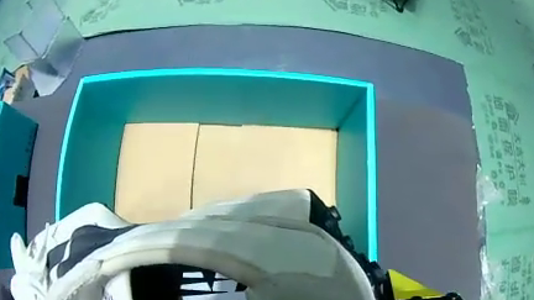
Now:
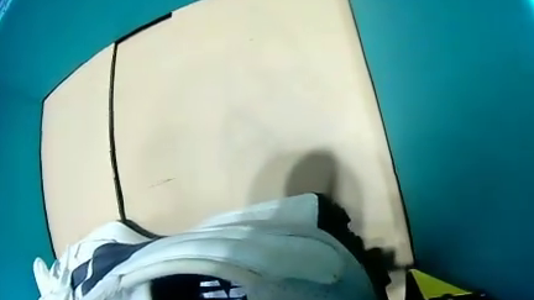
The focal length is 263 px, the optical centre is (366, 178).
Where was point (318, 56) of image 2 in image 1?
[313, 182]
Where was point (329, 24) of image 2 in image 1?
[322, 164]
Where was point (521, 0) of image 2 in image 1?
[365, 223]
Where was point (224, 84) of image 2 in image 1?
[265, 183]
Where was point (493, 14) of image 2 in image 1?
[361, 221]
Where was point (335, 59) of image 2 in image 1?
[320, 186]
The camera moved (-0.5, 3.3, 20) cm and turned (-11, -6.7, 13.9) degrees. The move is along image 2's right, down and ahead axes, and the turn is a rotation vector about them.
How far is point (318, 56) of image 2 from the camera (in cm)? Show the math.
Same point in image 1: (313, 182)
Lens distortion: too large to triangulate
Estimated depth ~ 16.3 cm
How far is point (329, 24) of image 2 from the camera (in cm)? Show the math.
Same point in image 1: (322, 164)
Lens distortion: too large to triangulate
Estimated depth ~ 16.4 cm
